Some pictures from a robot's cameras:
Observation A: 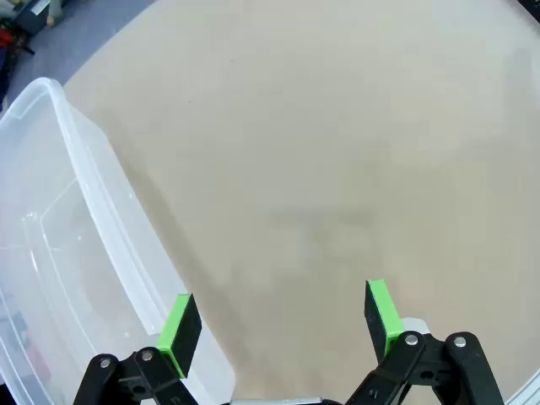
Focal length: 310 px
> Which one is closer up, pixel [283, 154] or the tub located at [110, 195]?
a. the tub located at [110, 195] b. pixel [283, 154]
a
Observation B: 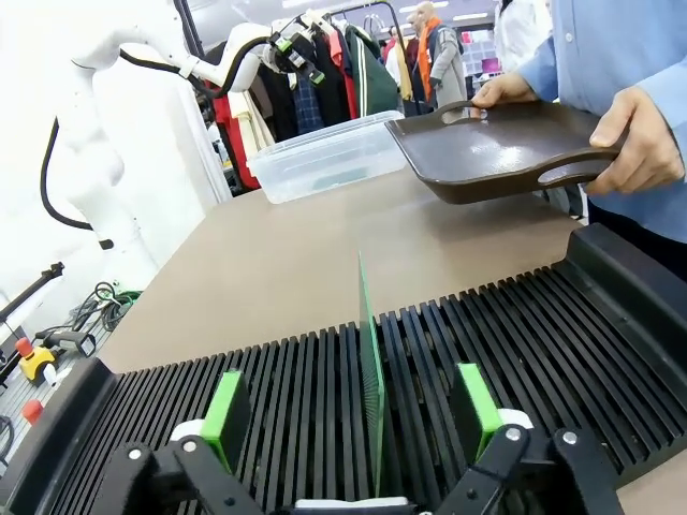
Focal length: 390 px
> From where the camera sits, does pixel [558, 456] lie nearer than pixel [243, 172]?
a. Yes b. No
a
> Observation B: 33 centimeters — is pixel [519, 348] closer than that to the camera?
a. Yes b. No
a
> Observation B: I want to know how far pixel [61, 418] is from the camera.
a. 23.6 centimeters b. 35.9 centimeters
a
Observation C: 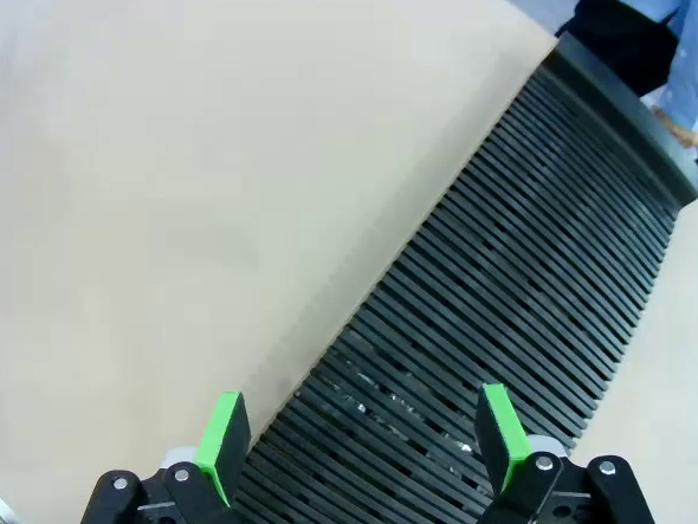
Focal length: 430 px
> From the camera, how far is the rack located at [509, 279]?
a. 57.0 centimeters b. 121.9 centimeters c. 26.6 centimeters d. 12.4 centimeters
c
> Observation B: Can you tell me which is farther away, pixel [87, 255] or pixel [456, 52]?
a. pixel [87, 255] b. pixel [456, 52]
b
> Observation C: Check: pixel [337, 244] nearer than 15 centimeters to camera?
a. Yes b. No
b
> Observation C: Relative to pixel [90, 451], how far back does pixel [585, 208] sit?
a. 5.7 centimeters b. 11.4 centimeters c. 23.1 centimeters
a
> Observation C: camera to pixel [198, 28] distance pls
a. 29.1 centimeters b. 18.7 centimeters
a
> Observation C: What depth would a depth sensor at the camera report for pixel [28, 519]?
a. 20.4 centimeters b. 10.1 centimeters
a
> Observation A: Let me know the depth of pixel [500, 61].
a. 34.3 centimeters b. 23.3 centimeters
b
